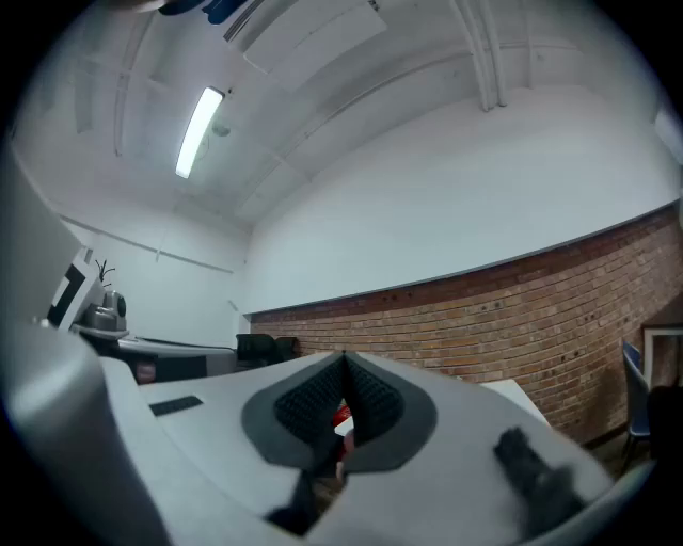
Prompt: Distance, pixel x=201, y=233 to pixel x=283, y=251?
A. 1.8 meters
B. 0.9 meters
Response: A.

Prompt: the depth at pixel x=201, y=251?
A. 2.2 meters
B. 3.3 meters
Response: A.

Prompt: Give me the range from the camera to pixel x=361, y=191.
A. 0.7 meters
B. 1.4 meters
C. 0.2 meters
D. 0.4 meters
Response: B.

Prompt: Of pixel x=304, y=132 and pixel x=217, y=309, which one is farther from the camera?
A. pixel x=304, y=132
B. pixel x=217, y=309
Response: B.

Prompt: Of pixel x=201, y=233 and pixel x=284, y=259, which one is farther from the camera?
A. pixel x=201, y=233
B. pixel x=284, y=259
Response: A.

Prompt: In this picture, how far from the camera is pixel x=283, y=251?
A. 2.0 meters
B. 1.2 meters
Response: A.

